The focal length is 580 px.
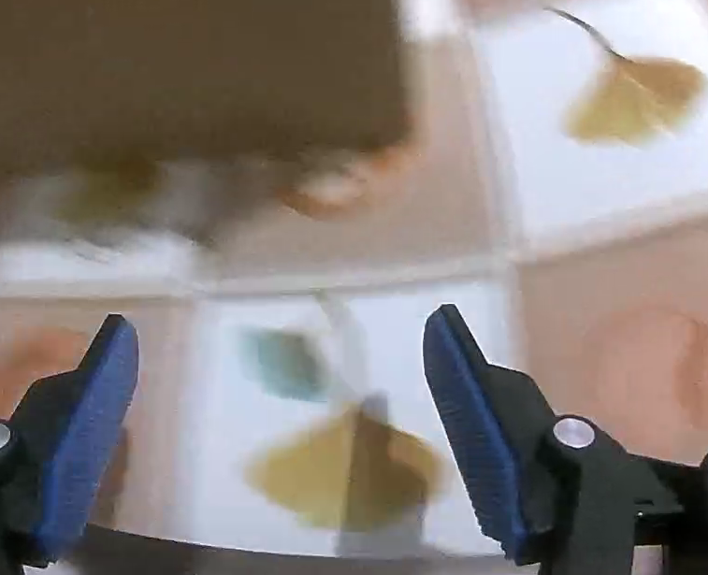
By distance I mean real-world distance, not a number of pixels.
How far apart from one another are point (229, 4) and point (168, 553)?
0.510ft

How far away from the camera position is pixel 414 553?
0.14 metres

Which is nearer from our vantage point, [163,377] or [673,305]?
[673,305]

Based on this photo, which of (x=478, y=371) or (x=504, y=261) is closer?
(x=478, y=371)

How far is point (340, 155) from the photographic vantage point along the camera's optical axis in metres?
0.20

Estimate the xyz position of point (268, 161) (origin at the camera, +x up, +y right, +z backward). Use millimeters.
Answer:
(45, -31, -202)

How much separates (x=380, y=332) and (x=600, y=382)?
65mm

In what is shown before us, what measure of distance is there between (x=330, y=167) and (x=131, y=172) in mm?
81

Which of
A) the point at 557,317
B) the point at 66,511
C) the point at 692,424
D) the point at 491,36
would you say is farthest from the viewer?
the point at 491,36

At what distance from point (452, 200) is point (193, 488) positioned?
0.387ft

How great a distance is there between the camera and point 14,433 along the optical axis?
74 mm

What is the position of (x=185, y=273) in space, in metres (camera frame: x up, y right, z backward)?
(0.004, -0.056, -0.188)

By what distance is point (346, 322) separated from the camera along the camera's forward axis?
0.17m

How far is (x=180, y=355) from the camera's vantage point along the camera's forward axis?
175 mm

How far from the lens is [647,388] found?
13.6 centimetres

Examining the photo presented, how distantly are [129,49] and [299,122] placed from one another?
61 mm

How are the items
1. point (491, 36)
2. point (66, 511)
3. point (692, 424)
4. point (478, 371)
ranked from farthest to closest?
point (491, 36) > point (692, 424) > point (478, 371) > point (66, 511)

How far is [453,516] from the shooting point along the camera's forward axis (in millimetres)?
142

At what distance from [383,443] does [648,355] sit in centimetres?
7.4

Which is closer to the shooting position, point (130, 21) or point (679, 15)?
point (130, 21)

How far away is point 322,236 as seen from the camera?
0.18 m

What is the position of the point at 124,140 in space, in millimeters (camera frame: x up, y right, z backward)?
(52, -84, -193)

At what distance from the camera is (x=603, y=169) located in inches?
6.40
